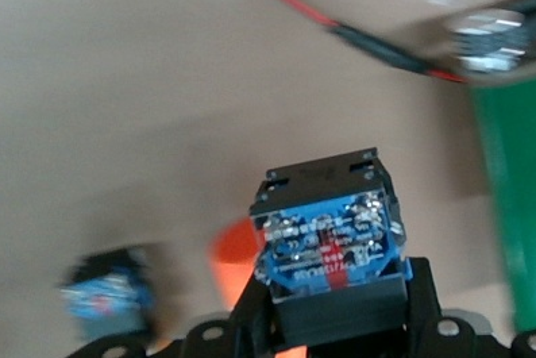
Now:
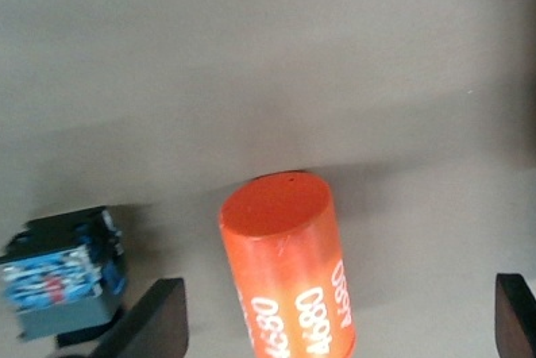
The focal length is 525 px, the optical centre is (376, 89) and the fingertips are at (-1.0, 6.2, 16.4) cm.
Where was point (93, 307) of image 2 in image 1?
[134, 318]
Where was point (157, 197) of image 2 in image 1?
[171, 236]
